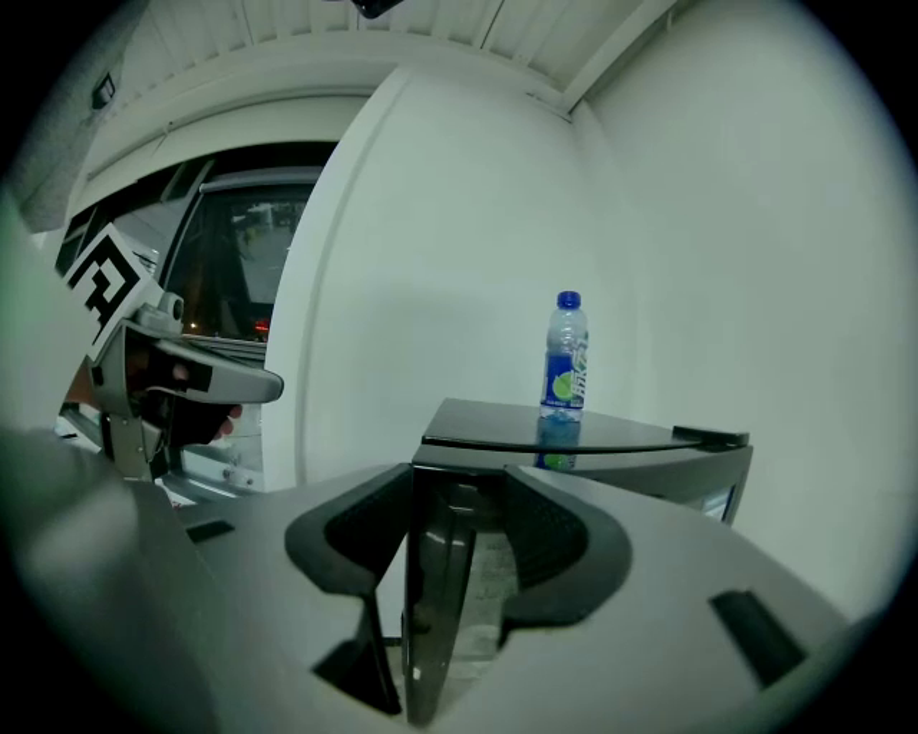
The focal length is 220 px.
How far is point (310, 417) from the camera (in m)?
0.447
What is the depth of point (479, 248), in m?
0.575
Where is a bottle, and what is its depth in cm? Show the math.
Pixel: (568, 337)
Edges: (546, 354), (585, 357)
Size in pixels = √((585 - 546)² + (357 - 354)²) = 39 px
Actual size ≈ 5.9 cm
Depth = focal length · actual size / size in pixels = 220 · 5.9 / 39 = 33.3 cm
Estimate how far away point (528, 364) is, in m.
0.593
